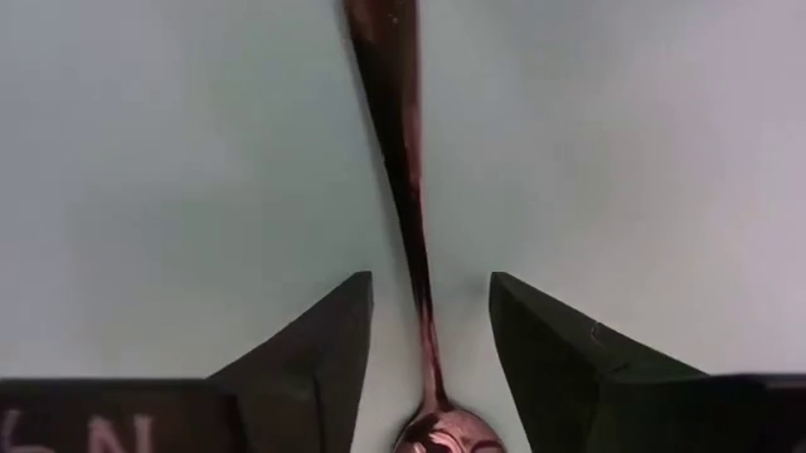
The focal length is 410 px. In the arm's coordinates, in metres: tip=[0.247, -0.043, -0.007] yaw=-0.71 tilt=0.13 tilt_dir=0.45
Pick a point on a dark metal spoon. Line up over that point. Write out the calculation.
Dark metal spoon: at (406, 178)
Going straight down, the gripper lands at: (438, 287)
Offset right in the image ≈ -0.010 m
Offset up in the image ≈ 0.030 m
Image right, in the arm's axes = (cos(yaw), sin(yaw)) = (cos(-0.71), sin(-0.71)) = (0.758, -0.652)
Image up, in the arm's axes = (-sin(yaw), cos(yaw)) = (0.652, 0.758)
Move = offset right × image right + offset up × image up = -0.010 × (0.758, -0.652) + 0.030 × (0.652, 0.758) = (0.012, 0.029) m
Goal = tip + move = (0.247, -0.043) + (0.012, 0.029) = (0.259, -0.014) m
Length of the move = √(0.012² + 0.029²) = 0.031 m
Lined up already (within 0.02 m)? 0.031 ≥ 0.02, so no
